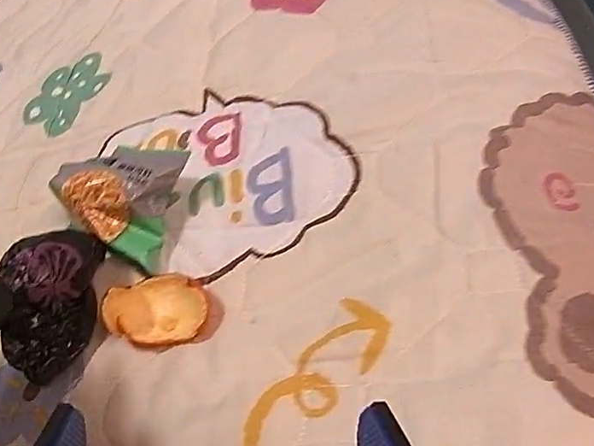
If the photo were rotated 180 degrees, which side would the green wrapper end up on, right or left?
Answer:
right
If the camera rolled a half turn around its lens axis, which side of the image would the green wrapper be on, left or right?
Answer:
right
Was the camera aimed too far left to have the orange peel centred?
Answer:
no
